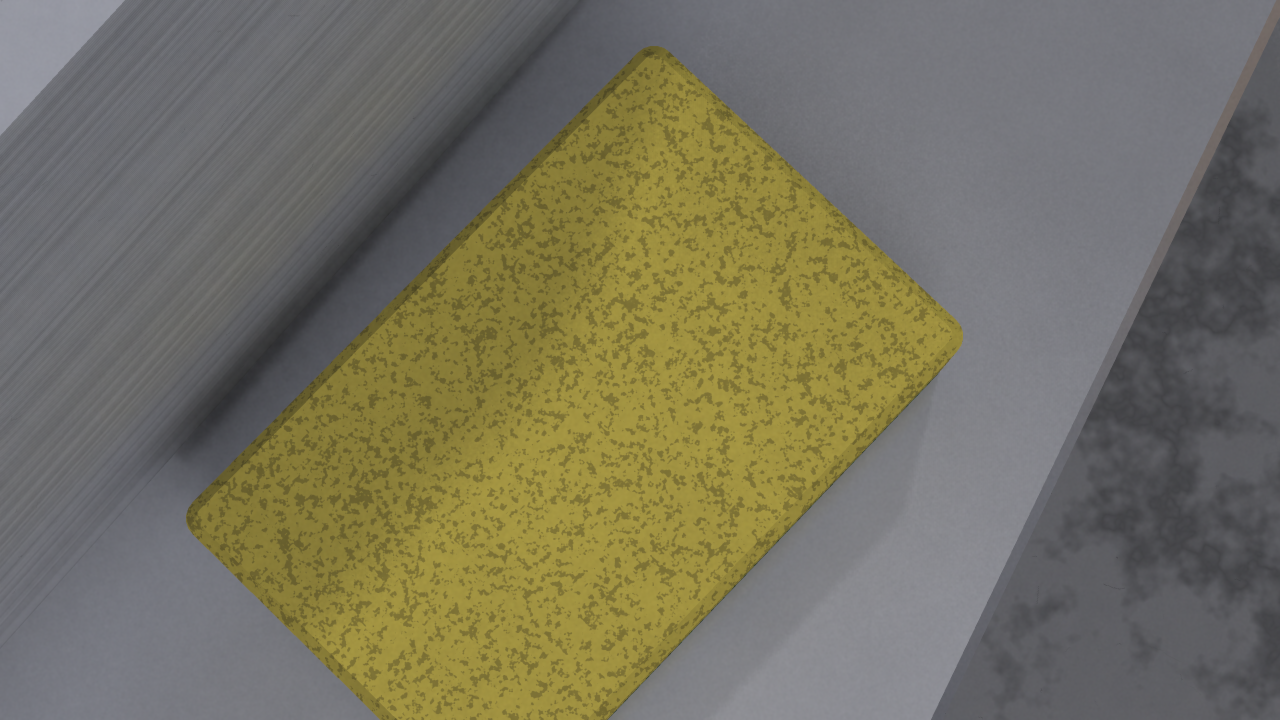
Distance of the point at (826, 656) from the lens?

roughly 16.6 inches

Distance of the point at (844, 430) from the lens?

roughly 15.5 inches

Distance of the sponge near (578, 418) from the lens?

roughly 15.5 inches

Distance of the point at (1138, 397) from the lens?

roughly 42.7 inches

Distance of the point at (1224, 571) from the lens?

roughly 42.2 inches

Distance of the point at (472, 626) from the lens?

roughly 15.3 inches

Is it more than 10 inches from the camera to the point at (24, 565)? (Y/N)

Y

